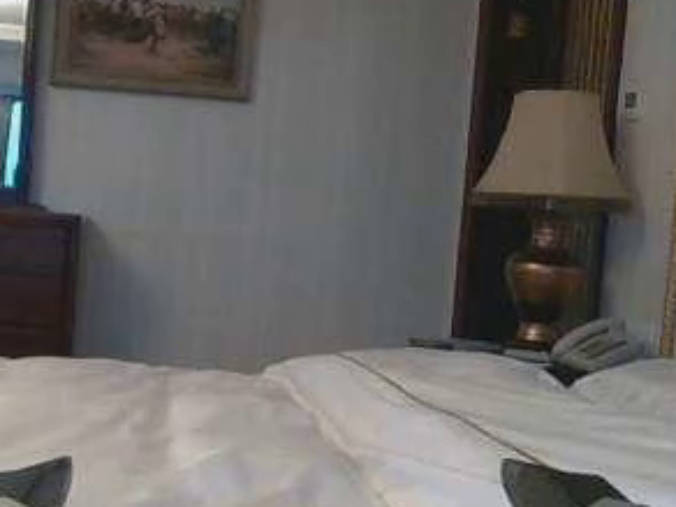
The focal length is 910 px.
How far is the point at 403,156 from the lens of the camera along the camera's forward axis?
381.8cm

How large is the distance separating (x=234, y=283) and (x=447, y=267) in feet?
2.950

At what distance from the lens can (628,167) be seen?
2.650 m

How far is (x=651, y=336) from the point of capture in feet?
8.082

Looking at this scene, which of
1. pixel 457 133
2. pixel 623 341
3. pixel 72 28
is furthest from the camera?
pixel 457 133

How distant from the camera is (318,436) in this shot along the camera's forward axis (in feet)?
3.915

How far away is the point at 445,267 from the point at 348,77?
2.910 feet

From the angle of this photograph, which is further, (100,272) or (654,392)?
(100,272)

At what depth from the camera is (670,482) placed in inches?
31.29

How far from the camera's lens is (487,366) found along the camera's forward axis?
1517 millimetres

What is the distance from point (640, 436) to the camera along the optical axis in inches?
38.92

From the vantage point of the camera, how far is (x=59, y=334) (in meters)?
3.080

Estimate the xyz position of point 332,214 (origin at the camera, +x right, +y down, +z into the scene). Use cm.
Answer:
(-3.0, -16.1, 376.2)

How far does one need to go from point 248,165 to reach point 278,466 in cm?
273.7

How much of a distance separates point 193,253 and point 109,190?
1.364ft

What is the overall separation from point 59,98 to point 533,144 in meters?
1.917

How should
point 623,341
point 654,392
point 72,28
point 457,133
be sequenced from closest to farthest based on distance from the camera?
point 654,392 → point 623,341 → point 72,28 → point 457,133

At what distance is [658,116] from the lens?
2518 mm

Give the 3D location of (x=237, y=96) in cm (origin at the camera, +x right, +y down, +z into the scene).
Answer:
(-40.9, -63.3, 364.9)

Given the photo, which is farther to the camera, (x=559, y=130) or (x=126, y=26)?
(x=126, y=26)

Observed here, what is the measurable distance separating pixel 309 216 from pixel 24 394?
251.5cm

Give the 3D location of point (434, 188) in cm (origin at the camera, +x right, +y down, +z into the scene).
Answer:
(39.2, -26.9, 385.2)
